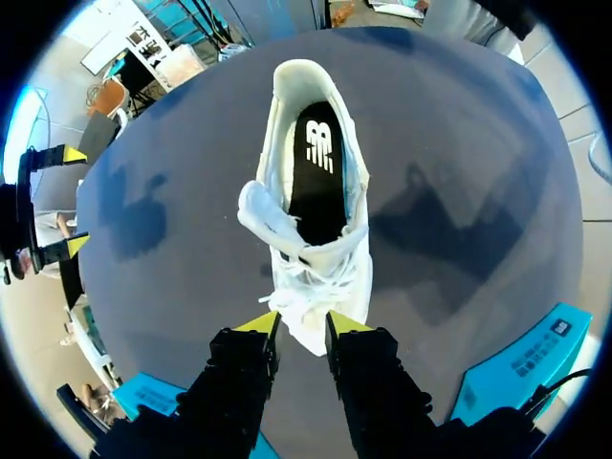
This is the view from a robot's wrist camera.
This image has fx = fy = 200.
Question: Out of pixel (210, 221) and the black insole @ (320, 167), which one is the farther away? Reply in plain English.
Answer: Pixel (210, 221), I'd say.

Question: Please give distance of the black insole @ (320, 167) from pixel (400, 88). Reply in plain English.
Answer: Best guess: 18.8 cm.

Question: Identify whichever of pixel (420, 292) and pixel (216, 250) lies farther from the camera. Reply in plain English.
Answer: Pixel (216, 250) is deeper.

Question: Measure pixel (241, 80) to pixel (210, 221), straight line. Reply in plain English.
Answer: Roughly 23.6 cm.

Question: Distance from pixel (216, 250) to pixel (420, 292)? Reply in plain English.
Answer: They're about 27.5 cm apart.

